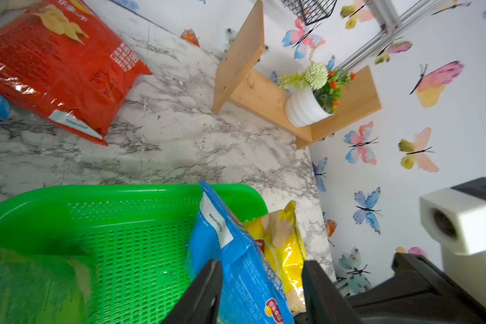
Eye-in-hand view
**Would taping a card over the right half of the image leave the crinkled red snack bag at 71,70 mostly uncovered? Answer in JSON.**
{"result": "yes"}

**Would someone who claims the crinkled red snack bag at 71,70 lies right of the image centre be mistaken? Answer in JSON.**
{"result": "yes"}

